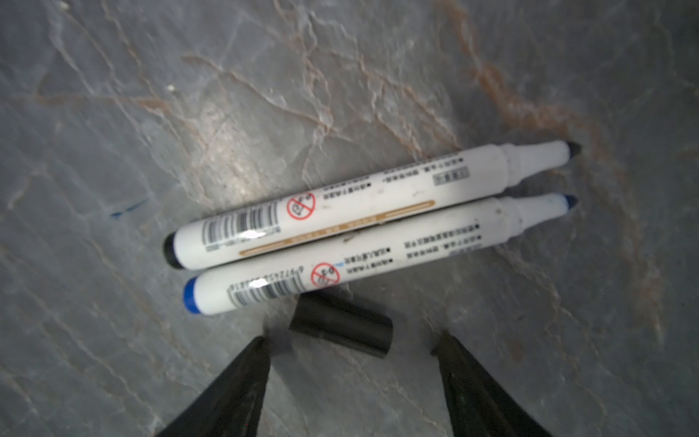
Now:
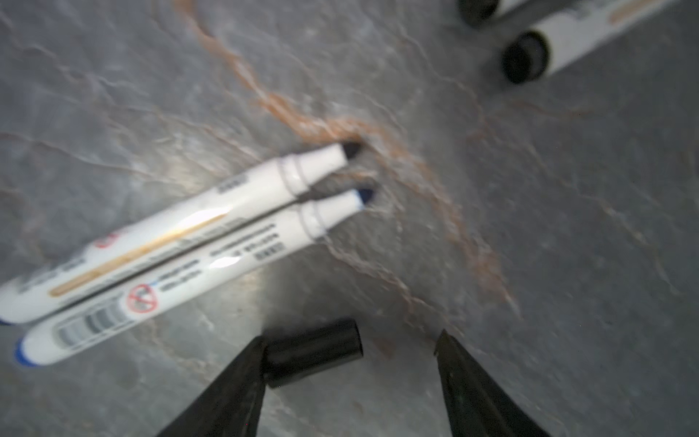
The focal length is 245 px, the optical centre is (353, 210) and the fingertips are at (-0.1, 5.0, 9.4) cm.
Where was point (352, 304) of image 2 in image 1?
[497, 302]
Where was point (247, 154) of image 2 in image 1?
[442, 126]
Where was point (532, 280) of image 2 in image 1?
[688, 314]
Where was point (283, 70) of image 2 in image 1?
[509, 40]
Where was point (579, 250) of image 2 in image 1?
out of view
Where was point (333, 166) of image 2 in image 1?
[551, 164]
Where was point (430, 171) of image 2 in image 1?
[628, 181]
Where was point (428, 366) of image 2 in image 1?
[551, 376]
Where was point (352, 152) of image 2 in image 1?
[575, 153]
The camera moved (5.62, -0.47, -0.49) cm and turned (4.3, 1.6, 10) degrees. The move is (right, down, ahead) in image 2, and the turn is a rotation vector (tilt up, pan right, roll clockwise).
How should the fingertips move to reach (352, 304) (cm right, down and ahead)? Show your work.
Same point in image 1: (497, 302)
Lens distortion: small
Corrected for the turn = (497, 302) rotated by (-4.3, -1.6, -10) degrees = (507, 295)
Parallax in x = 507 − 352 = 155 px
Pixels from centre = 507 − 353 = 154 px
Depth = (focal length × move right − pixels from centre × move ahead) ÷ parallax = (245 × 5.62 − 154 × (-0.49)) ÷ 155 = (1376.9 − (-75.46)) ÷ 155 = 1452.36 ÷ 155 = 9.4 cm
Right of the camera ≈ -0.1 cm
Down from the camera ≈ 3.4 cm
Offset = (right, down, depth) − fingertips = (-0.1, 3.4, 9.4) − (-0.1, 5.0, 9.4) = (0.0, -1.6, 0.0) cm
Is that point where the fingertips would close? maybe
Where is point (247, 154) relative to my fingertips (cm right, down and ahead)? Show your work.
Same point in image 1: (442, 126)
Lens distortion: small
Corrected for the turn = (442, 126) rotated by (-4.3, -1.6, -10) degrees = (419, 134)
Parallax in x = 419 − 247 = 172 px
Pixels from centre = 419 − 353 = 66 px
Depth = (focal length × move right − pixels from centre × move ahead) ÷ parallax = (245 × 5.62 − 66 × (-0.49)) ÷ 172 = (1376.9 − (-32.34)) ÷ 172 = 1409.24 ÷ 172 = 8.2 cm
Right of the camera = (x − centre x) × depth ÷ focal length = (247 − 353) × 8.2 ÷ 245 = -3.5 cm
Down from the camera = (y − centre y) × depth ÷ focal length = (154 − 210) × 8.2 ÷ 245 = -1.9 cm
Offset = (right, down, depth) − fingertips = (-3.5, -1.9, 8.2) − (-0.1, 5.0, 9.4) = (-3.4, -6.9, -1.2) cm
Is that point where the fingertips would close? no
